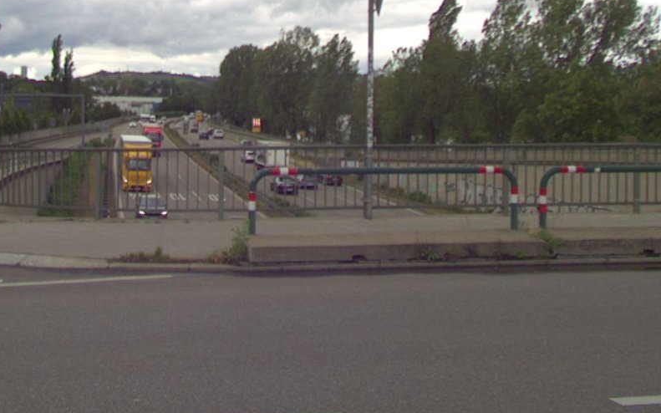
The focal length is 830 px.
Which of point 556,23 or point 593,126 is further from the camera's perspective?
point 556,23

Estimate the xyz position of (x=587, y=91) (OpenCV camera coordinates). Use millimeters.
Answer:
(19645, -8975, 69234)

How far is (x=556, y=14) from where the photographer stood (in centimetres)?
7780

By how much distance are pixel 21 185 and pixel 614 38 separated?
261ft

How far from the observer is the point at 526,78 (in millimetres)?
79089

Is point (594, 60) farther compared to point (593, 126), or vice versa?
point (594, 60)

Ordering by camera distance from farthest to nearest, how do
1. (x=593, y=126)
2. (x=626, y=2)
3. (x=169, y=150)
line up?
(x=626, y=2)
(x=593, y=126)
(x=169, y=150)

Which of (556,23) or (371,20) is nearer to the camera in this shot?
(371,20)

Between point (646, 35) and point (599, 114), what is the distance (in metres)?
17.4

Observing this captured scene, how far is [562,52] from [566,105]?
499 inches

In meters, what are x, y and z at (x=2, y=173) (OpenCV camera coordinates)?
(-5.07, -0.45, 12.36)

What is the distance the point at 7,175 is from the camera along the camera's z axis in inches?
483

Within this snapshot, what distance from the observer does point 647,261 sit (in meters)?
9.82

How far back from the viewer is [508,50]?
80.8 meters

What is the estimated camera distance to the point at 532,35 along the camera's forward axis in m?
77.7

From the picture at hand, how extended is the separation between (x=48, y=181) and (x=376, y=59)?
5.08m

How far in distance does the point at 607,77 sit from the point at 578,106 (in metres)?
13.2

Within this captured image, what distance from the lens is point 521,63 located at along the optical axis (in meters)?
82.2

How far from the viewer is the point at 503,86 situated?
81.2 metres

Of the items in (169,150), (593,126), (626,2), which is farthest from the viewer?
(626,2)

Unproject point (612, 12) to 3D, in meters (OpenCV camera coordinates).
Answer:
(25.13, -17.30, 79.60)

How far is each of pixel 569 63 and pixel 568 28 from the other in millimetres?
4770

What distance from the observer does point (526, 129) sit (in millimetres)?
79508
